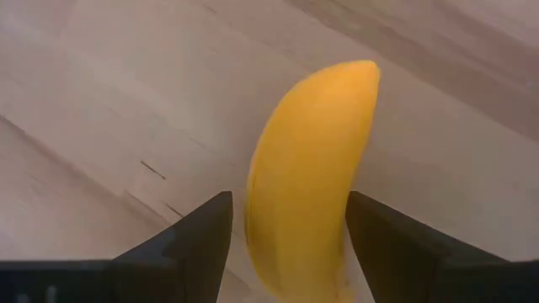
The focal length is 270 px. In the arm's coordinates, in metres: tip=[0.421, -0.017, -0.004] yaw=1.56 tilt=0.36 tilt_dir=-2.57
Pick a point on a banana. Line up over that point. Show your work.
Banana: at (315, 135)
Spot straight below the gripper: (293, 198)
Error right in the image ~ 0.008 m
Error up in the image ~ 0.026 m
Image right, in the arm's axes = (cos(yaw), sin(yaw)) = (cos(1.56), sin(1.56)) = (0.011, 1.000)
Image up, in the arm's axes = (-sin(yaw), cos(yaw)) = (-1.000, 0.011)
Move = error right * image right + error up * image up = 0.008 * (0.011, 1.000) + 0.026 * (-1.000, 0.011) = (-0.026, 0.008) m
New position = tip + move = (0.421, -0.017) + (-0.026, 0.008) = (0.395, -0.009) m
Distance to move = sqrt((-0.026)**2 + 0.008**2) = 0.027 m
Already lined up (within 0.02 m)? 0.027 >= 0.02, so no
